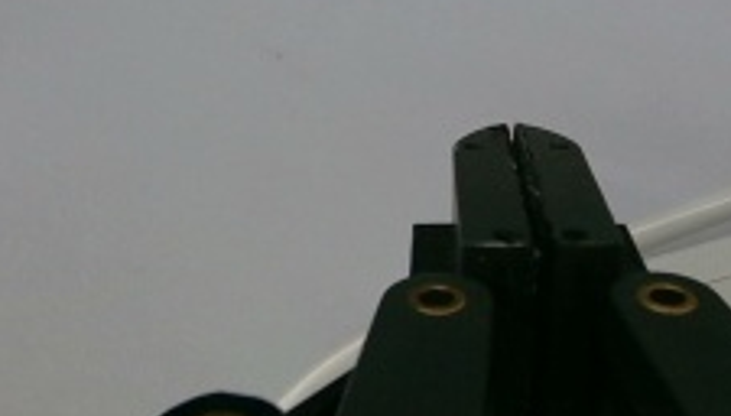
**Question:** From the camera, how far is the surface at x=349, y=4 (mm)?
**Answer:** 249 mm.

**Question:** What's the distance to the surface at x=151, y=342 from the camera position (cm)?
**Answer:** 17.6 cm.

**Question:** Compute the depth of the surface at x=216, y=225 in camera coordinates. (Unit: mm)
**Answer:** 195 mm.

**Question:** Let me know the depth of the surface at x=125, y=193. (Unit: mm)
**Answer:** 210 mm.

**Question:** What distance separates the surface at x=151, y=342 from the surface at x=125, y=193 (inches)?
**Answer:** 2.1 in.

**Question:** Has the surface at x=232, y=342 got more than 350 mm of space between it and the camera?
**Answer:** No.

